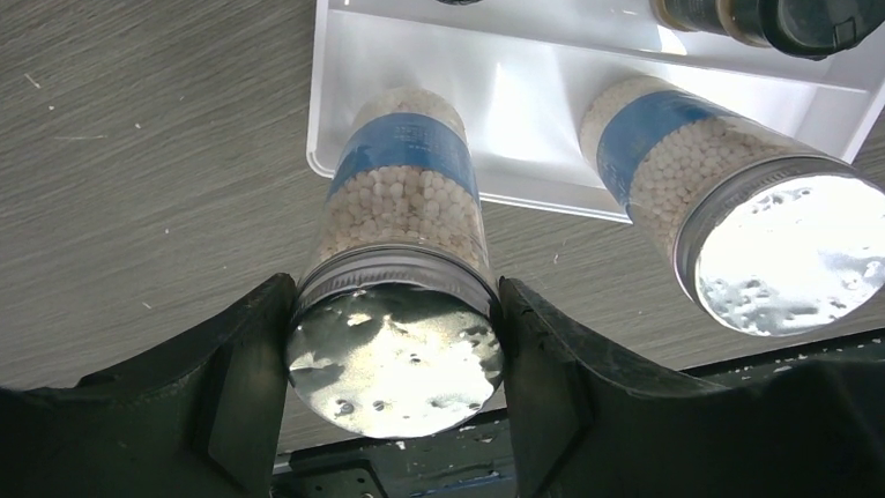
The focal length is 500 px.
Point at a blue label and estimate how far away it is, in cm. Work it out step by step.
Position in the image: (403, 139)
Endpoints: (342, 154), (469, 158)
Size in pixels = √((469 - 342)² + (158 - 154)²) = 127 px
Actual size ≈ 4.6 cm
Depth = focal length × actual size / size in pixels = 500 × 4.6 / 127 = 18.1 cm
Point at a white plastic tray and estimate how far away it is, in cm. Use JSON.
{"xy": [522, 53], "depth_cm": 27.0}
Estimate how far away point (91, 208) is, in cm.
33.9
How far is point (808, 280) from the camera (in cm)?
15.0
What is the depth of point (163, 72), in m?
0.294
